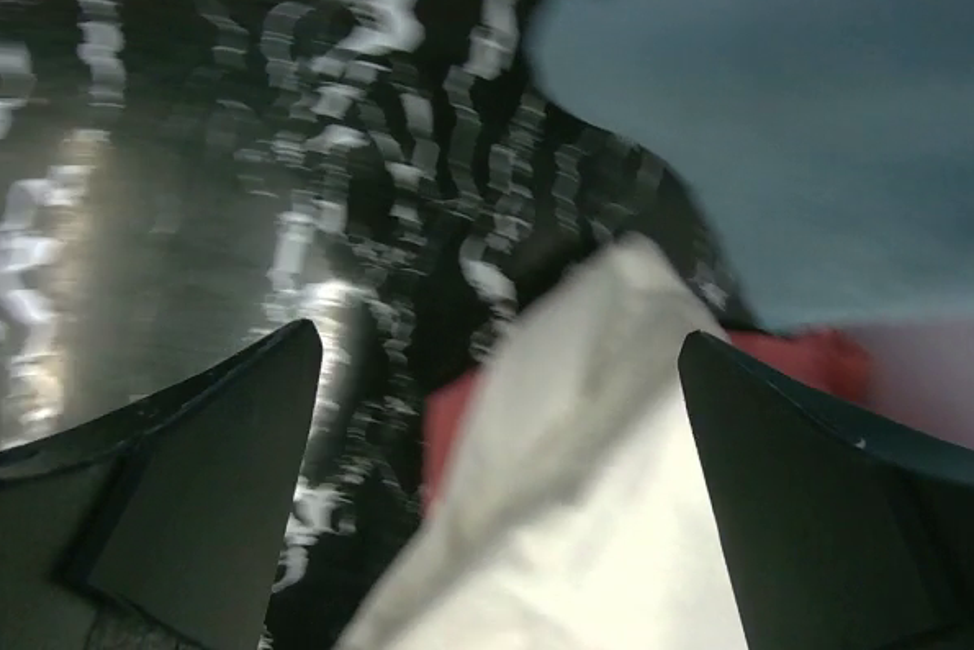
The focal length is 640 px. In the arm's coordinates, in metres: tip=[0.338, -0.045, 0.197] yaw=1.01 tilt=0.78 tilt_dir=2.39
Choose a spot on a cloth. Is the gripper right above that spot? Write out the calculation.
Cloth: pixel (796, 28)
Spot straight below the gripper: (433, 264)
Offset right in the picture ≈ 0.080 m
Offset up in the picture ≈ 0.076 m
Picture right, in the arm's axes = (cos(yaw), sin(yaw)) = (cos(1.01), sin(1.01)) = (0.532, 0.847)
Picture up, in the arm's axes = (-sin(yaw), cos(yaw)) = (-0.847, 0.532)
Move = offset right × picture right + offset up × picture up = 0.080 × (0.532, 0.847) + 0.076 × (-0.847, 0.532) = (-0.022, 0.108) m
Target = tip + move = (0.338, -0.045) + (-0.022, 0.108) = (0.316, 0.063) m
Distance to move = √((-0.022)² + 0.108²) = 0.110 m
Lined up (within 0.02 m)? 0.110 ≥ 0.02, so no
